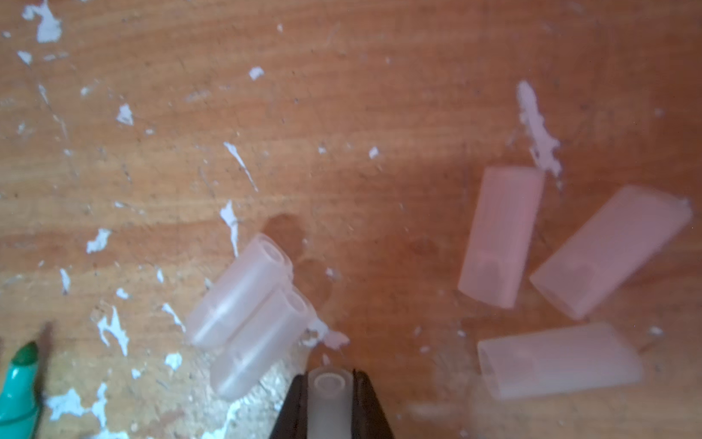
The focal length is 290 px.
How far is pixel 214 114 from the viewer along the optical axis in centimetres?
9.8

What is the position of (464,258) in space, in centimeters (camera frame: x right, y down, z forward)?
(3.6, 1.2, 9.5)

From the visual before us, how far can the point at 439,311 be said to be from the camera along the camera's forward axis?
9.6 centimetres

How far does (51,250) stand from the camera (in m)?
0.103

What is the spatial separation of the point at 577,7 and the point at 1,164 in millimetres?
207

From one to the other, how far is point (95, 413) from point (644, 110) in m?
0.211

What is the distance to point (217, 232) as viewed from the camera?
3.90 inches

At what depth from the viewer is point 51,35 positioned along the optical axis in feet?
0.330

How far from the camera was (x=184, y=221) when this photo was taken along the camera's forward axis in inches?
3.92

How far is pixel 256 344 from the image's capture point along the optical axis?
97mm

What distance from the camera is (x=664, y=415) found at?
0.094 m

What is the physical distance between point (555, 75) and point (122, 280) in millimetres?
160

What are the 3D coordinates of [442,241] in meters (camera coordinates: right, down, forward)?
(0.029, 0.007, 0.095)

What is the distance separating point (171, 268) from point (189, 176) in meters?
0.032

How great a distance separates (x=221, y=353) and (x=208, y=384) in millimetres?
13

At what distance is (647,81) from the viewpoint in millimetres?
92

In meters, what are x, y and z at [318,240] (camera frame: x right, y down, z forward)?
(-0.012, 0.007, 0.097)

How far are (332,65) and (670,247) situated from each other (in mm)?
115
